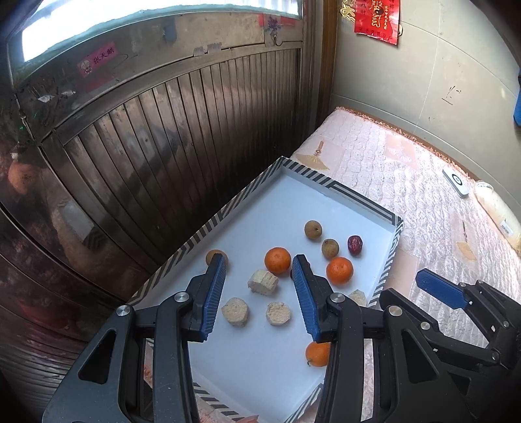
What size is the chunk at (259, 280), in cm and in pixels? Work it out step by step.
Real span ≈ 3.1 cm
Edge pixels: (249, 278), (276, 285)
Span in pixels = √((276 − 249)² + (285 − 278)²) = 28 px
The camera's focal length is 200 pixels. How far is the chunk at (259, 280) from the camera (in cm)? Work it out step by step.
Distance = focal length × real span ÷ span in pixels = 200 × 3.1 ÷ 28 = 22.1 cm
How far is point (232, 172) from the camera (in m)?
0.444
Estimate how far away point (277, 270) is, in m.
0.227
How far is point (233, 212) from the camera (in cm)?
28.6
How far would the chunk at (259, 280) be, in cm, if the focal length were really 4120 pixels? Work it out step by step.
Distance = focal length × real span ÷ span in pixels = 4120 × 3.1 ÷ 28 = 456.1 cm
